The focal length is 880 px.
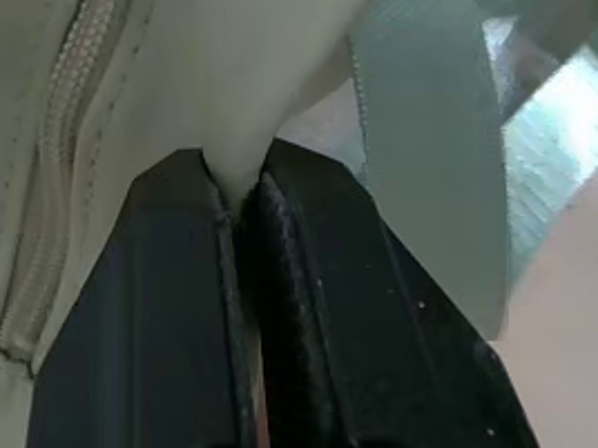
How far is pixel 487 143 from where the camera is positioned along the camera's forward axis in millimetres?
124

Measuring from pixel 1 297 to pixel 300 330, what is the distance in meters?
0.08

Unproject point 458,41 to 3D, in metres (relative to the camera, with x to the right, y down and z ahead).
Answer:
(0.020, -0.023, 0.113)

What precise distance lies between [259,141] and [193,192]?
13 mm

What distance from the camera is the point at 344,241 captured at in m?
0.08

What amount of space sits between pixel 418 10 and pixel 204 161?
1.27 inches

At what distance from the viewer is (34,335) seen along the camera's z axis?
135 millimetres

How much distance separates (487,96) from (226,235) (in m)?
0.06

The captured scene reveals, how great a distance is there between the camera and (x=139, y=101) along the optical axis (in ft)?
0.36

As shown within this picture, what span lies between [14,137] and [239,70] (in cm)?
4.1

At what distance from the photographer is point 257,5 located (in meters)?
0.10

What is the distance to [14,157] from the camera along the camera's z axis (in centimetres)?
12.2

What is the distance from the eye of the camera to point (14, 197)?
12.5 centimetres

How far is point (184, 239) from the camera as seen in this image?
7.5cm

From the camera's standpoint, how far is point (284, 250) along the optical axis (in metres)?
0.08

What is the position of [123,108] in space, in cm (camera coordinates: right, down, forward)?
(-2.3, -1.5, 11.2)

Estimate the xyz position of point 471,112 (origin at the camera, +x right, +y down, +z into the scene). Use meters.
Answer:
(0.022, -0.015, 0.120)
